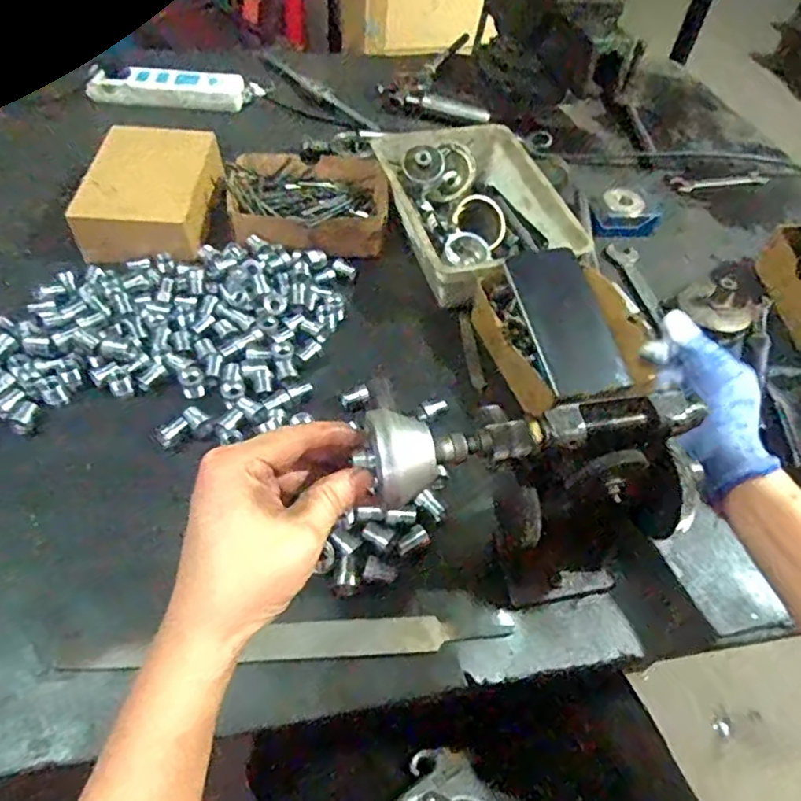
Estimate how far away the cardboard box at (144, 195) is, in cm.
65.4
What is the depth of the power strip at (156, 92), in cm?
84.5
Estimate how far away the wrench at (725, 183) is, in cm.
84.5
